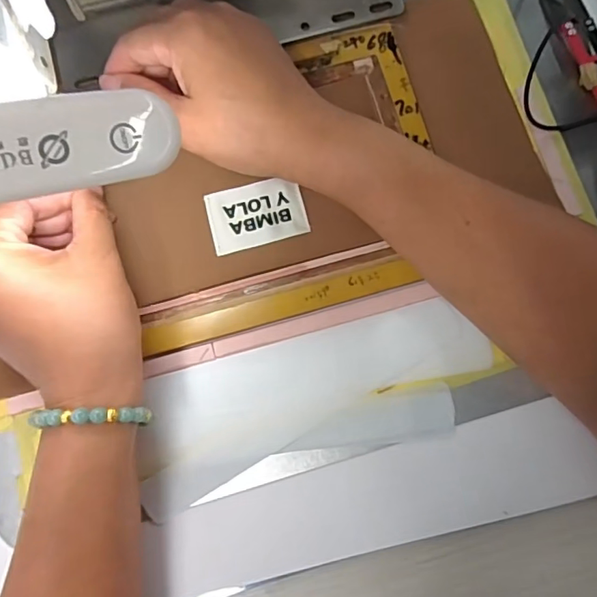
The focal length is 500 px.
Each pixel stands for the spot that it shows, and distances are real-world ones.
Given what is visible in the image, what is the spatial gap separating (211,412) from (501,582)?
0.190m

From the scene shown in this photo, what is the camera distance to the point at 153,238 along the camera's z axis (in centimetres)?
31.1

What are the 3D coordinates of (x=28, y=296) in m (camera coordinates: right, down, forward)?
(-0.122, -0.001, 0.237)

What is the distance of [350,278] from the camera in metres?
0.294

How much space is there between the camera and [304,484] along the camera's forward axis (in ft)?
0.965

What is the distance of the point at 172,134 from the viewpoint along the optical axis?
0.601 feet

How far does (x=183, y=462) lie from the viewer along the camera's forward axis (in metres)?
0.290

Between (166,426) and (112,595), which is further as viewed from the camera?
(166,426)

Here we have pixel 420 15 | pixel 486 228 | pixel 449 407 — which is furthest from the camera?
pixel 420 15

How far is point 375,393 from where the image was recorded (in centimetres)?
28.8

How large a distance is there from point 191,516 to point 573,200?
0.958 feet

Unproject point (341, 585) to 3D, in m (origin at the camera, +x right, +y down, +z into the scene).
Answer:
(0.025, 0.163, 0.287)

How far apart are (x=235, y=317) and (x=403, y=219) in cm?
11.5

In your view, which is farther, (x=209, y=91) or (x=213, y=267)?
(x=213, y=267)

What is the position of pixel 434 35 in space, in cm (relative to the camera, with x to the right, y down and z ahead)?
(9.0, -17.4, 32.3)

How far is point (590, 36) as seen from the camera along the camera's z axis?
31.2 centimetres

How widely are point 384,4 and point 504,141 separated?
117 mm

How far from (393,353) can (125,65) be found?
0.713 feet

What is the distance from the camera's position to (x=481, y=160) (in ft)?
0.997

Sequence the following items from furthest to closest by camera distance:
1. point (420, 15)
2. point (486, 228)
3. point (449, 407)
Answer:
point (420, 15)
point (449, 407)
point (486, 228)

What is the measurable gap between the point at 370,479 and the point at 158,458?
0.121 m

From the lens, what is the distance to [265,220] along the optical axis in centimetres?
30.8

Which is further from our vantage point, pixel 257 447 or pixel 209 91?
pixel 257 447
